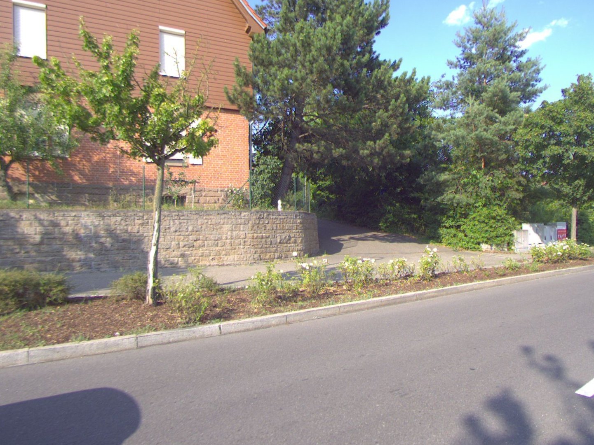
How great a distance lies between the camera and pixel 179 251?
1229 centimetres

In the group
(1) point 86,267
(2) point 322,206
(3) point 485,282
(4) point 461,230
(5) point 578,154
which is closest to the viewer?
(3) point 485,282

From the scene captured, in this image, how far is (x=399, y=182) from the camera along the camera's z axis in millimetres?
25428

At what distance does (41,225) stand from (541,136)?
53.7ft

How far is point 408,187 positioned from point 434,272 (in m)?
17.7

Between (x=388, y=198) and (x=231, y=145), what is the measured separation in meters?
13.0

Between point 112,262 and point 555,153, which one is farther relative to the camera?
point 555,153

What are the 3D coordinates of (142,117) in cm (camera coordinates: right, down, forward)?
(-237, -155, 641)

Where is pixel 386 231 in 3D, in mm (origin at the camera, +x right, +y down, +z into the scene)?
(5499, 540, 24910)

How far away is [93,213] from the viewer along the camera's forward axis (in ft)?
37.7

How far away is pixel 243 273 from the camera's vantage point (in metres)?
10.6

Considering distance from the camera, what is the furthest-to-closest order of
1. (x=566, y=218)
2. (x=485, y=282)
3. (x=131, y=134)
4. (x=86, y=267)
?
(x=566, y=218) > (x=86, y=267) > (x=485, y=282) > (x=131, y=134)

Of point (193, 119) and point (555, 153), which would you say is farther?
point (555, 153)

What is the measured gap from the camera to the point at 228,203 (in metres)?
15.9

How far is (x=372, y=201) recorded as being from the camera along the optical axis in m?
27.3

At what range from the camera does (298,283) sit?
7655 millimetres

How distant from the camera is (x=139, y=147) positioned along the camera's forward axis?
629 cm

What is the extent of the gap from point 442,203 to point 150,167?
13454 millimetres

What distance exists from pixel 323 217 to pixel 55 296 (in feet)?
92.0

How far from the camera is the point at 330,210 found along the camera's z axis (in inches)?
1353

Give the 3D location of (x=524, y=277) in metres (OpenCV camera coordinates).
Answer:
(6.14, 1.43, 10.73)

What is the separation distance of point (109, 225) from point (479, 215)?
1515cm
